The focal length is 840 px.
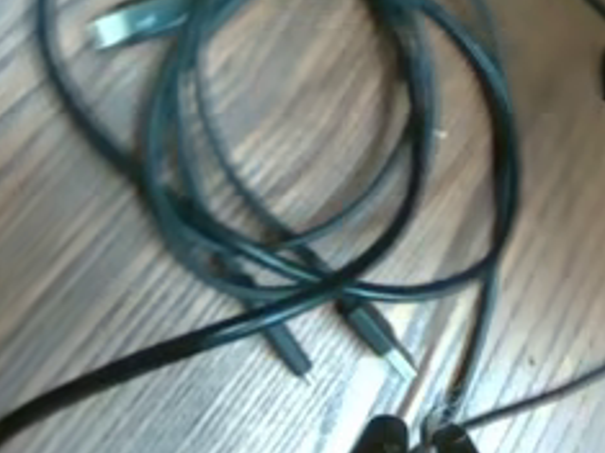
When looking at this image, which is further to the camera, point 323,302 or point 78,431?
point 323,302

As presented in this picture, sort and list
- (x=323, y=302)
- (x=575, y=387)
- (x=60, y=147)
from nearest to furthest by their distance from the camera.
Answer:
(x=60, y=147), (x=323, y=302), (x=575, y=387)

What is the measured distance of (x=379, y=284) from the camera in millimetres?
266

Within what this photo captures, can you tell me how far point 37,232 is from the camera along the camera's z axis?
0.23 metres

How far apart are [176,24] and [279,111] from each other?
38 mm

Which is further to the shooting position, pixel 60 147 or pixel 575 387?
pixel 575 387

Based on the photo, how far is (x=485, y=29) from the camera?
26.9 cm

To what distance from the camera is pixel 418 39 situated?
0.840ft

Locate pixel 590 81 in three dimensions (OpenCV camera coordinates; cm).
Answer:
(10.4, -5.2, 28.7)

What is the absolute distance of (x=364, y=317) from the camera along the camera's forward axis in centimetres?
26.6

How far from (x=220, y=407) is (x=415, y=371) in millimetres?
65

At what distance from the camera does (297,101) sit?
9.79 inches

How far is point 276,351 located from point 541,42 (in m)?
0.14

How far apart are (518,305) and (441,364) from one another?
0.116ft

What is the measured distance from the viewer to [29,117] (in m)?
0.22

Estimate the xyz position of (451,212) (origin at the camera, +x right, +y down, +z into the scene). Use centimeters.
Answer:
(5.0, -0.5, 27.3)

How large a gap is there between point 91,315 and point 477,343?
0.411 feet

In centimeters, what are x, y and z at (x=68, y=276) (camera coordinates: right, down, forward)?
(-6.0, 1.3, 23.2)

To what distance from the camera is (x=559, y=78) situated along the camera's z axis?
28.2cm

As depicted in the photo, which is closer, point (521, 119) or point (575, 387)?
point (521, 119)

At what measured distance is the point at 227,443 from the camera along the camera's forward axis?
25.5cm

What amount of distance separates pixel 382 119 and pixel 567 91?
7.4 cm

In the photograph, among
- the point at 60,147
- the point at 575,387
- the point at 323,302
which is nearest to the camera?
the point at 60,147
